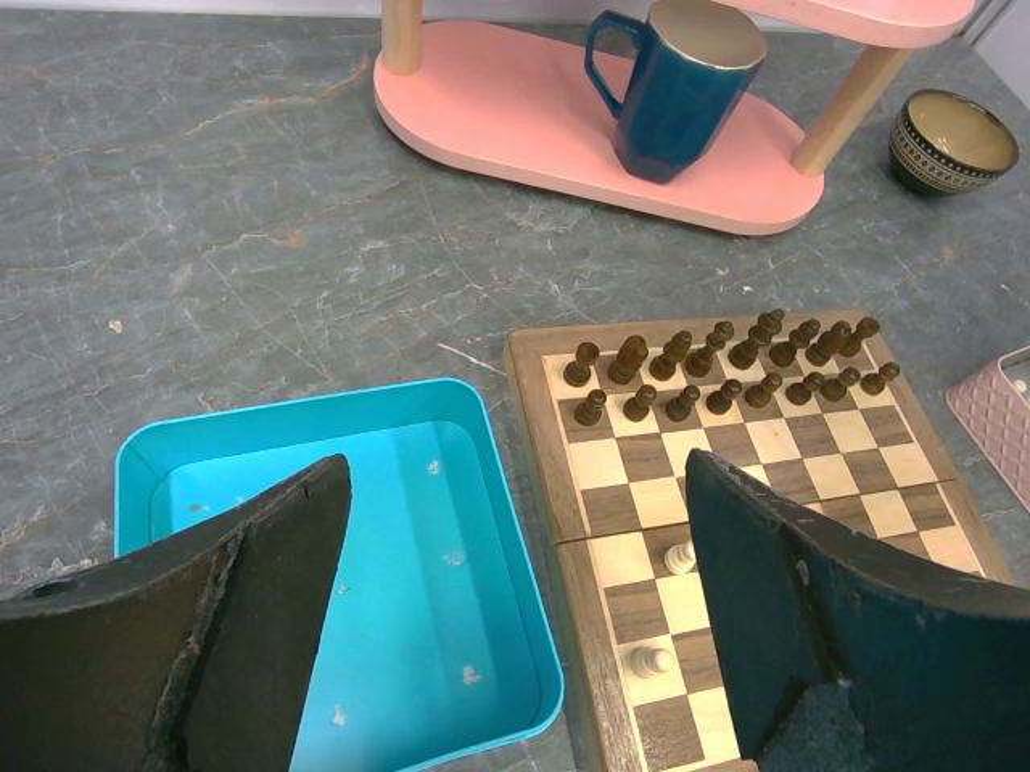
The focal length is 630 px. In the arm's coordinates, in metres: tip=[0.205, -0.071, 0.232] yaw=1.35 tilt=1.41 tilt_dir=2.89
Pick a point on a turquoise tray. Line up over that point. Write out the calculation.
Turquoise tray: at (438, 668)
Spot straight below the gripper: (450, 632)
Error right in the image: about -0.005 m
Error up in the image: about -0.019 m
Image right, in the arm's axes = (cos(yaw), sin(yaw)) = (cos(1.35), sin(1.35)) = (0.219, 0.976)
Image up, in the arm's axes = (-sin(yaw), cos(yaw)) = (-0.976, 0.219)
Move = error right * image right + error up * image up = -0.005 * (0.219, 0.976) + (-0.019) * (-0.976, 0.219) = (0.017, -0.009) m
New position = tip + move = (0.205, -0.071) + (0.017, -0.009) = (0.222, -0.080) m
Length of the move = sqrt(0.017^2 + (-0.009)^2) = 0.019 m
Lined up before moving (within 0.02 m)? 0.019 < 0.02, so yes
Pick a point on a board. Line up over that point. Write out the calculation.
Board: at (863, 459)
Spot straight below the gripper: (450, 632)
Error right in the image: about 0.266 m
Error up in the image: about 0.109 m
Image right, in the arm's axes = (cos(yaw), sin(yaw)) = (cos(1.35), sin(1.35)) = (0.219, 0.976)
Image up, in the arm's axes = (-sin(yaw), cos(yaw)) = (-0.976, 0.219)
Move = error right * image right + error up * image up = 0.266 * (0.219, 0.976) + 0.109 * (-0.976, 0.219) = (-0.048, 0.283) m
New position = tip + move = (0.205, -0.071) + (-0.048, 0.283) = (0.157, 0.212) m
Length of the move = sqrt((-0.048)^2 + 0.283^2) = 0.287 m
Lined up before moving (within 0.02 m)? 0.287 >= 0.02, so no
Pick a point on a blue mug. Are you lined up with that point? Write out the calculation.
Blue mug: at (699, 47)
Spot straight below the gripper: (450, 632)
Error right in the image: about 0.134 m
Error up in the image: about 0.339 m
Image right, in the arm's axes = (cos(yaw), sin(yaw)) = (cos(1.35), sin(1.35)) = (0.219, 0.976)
Image up, in the arm's axes = (-sin(yaw), cos(yaw)) = (-0.976, 0.219)
Move = error right * image right + error up * image up = 0.134 * (0.219, 0.976) + 0.339 * (-0.976, 0.219) = (-0.302, 0.205) m
New position = tip + move = (0.205, -0.071) + (-0.302, 0.205) = (-0.097, 0.134) m
Length of the move = sqrt((-0.302)^2 + 0.205^2) = 0.365 m
Lined up (within 0.02 m)? 0.365 >= 0.02, so no
